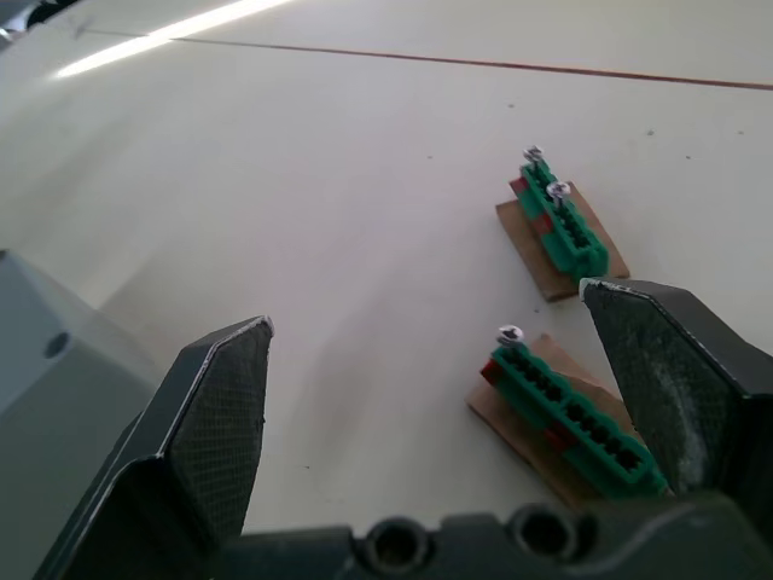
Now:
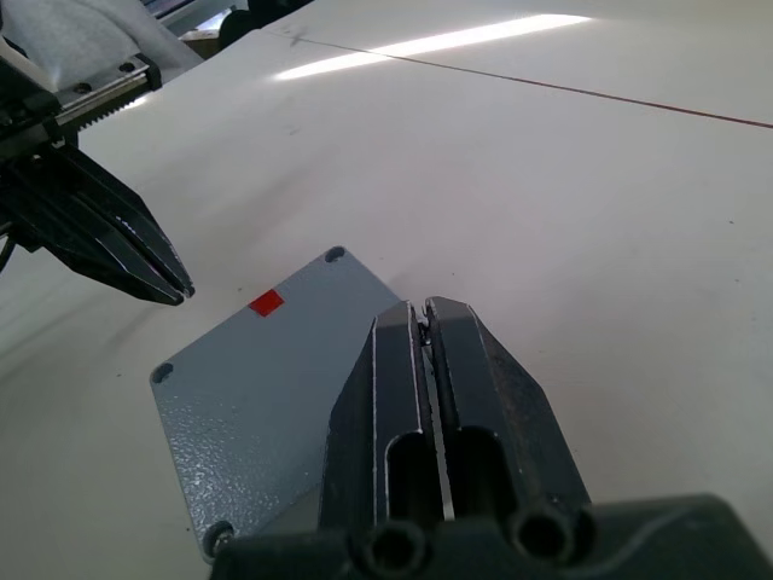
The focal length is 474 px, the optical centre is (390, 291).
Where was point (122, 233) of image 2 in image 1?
out of view
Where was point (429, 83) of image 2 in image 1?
[204, 62]
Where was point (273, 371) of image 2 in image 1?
out of view
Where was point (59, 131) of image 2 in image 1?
out of view
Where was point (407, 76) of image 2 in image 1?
[184, 57]
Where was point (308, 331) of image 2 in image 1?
out of view
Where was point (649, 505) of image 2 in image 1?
on the gripper
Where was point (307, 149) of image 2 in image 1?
[76, 149]
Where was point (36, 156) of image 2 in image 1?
out of view
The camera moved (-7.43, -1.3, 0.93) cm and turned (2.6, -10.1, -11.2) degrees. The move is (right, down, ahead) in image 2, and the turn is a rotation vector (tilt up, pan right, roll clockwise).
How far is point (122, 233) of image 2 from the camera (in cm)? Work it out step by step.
Match in image 1: out of view, so can't triangulate
Estimated depth ≈ 15.7 cm
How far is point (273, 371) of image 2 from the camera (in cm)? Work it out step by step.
Match in image 1: out of view, so can't triangulate
Estimated depth ≈ 12.9 cm
